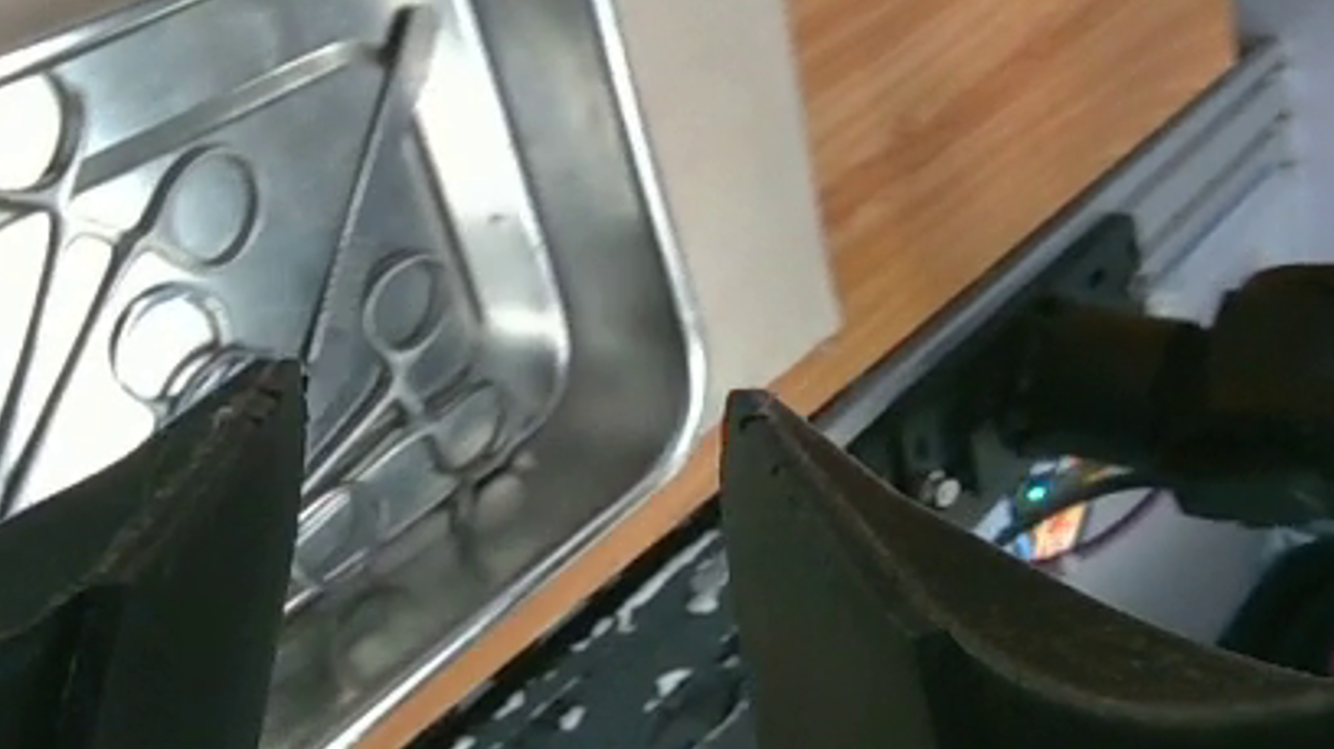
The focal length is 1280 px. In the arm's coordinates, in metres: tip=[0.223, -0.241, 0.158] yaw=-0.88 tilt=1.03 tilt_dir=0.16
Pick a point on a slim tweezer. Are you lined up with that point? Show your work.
Slim tweezer: at (371, 148)
Going straight down, the gripper lands at: (55, 299)
Offset right in the picture ≈ 0.076 m
Offset up in the picture ≈ 0.033 m
Picture right, in the arm's axes = (cos(yaw), sin(yaw)) = (cos(-0.88), sin(-0.88)) = (0.637, -0.771)
Picture up, in the arm's axes = (-sin(yaw), cos(yaw)) = (0.771, 0.637)
Move = offset right * picture right + offset up * picture up = 0.076 * (0.637, -0.771) + 0.033 * (0.771, 0.637) = (0.074, -0.038) m
New position = tip + move = (0.223, -0.241) + (0.074, -0.038) = (0.297, -0.279) m
Distance to move = sqrt(0.074^2 + (-0.038)^2) = 0.083 m
Lined up (within 0.02 m)? 0.083 >= 0.02, so no
